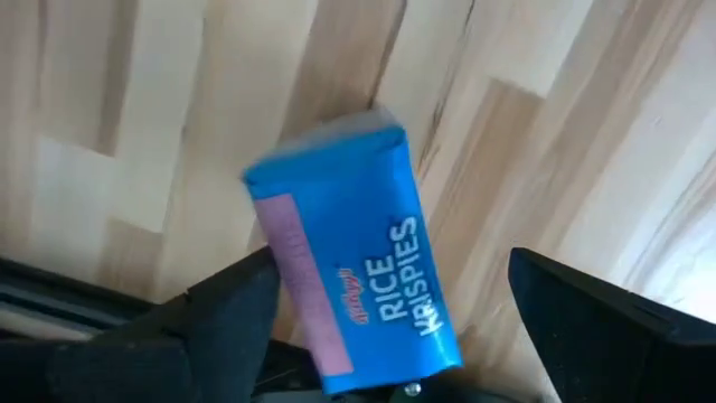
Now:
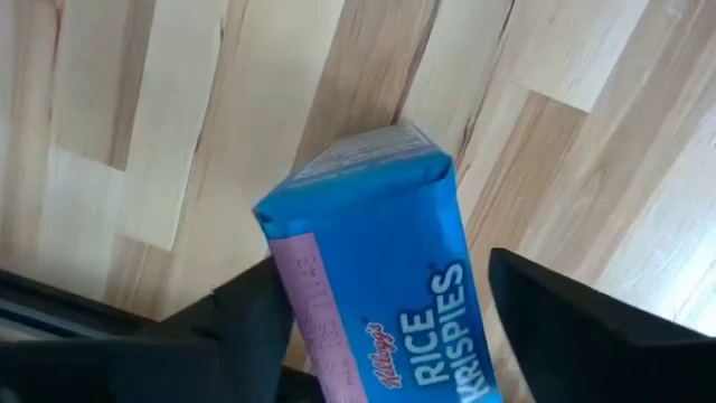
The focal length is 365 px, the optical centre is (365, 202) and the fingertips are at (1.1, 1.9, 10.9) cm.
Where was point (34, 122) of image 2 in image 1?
[21, 112]
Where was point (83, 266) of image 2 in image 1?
[75, 251]
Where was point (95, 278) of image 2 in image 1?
[87, 261]
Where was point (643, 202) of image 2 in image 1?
[597, 175]
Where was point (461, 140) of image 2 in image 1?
[431, 124]
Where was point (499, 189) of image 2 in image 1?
[467, 169]
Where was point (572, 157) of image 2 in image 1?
[531, 138]
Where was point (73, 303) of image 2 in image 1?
[67, 286]
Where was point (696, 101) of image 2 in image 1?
[640, 84]
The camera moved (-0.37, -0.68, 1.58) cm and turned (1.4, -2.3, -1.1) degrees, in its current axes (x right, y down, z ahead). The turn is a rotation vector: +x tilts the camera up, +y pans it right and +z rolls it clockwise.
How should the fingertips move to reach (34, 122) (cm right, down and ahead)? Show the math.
Same point in image 1: (21, 112)
Lens distortion: small
Without the rotation = (21, 112) rotated by (-1.4, 2.3, 1.1) degrees = (51, 118)
Parallax in x = 51 - 34 = 17 px
Pixels from centre = 51 - 365 = -314 px
Depth = (focal length * move right - pixels from centre * move ahead) / parallax = (365 * (-0.37) - (-314) * 1.58) / 17 = (-135.05 - (-496.12)) / 17 = 361.07 / 17 = 21.2 cm
Right of the camera ≈ -19.5 cm
Down from the camera ≈ -4.7 cm
Offset = (right, down, depth) - fingertips = (-19.5, -4.7, 21.2) - (1.1, 1.9, 10.9) = (-20.6, -6.6, 10.3) cm
Between the fingers? no
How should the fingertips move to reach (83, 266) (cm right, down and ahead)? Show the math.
Same point in image 1: (75, 251)
Lens distortion: small
Without the rotation = (75, 251) rotated by (-1.4, 2.3, 1.1) degrees = (96, 253)
Parallax in x = 96 - 83 = 13 px
Pixels from centre = 96 - 365 = -269 px
Depth = (focal length * move right - pixels from centre * move ahead) / parallax = (365 * (-0.37) - (-269) * 1.58) / 13 = (-135.05 - (-425.02)) / 13 = 289.97 / 13 = 22.3 cm
Right of the camera ≈ -17.5 cm
Down from the camera ≈ 4.0 cm
Offset = (right, down, depth) - fingertips = (-17.5, 4.0, 22.3) - (1.1, 1.9, 10.9) = (-18.6, 2.1, 11.4) cm
Between the fingers? no
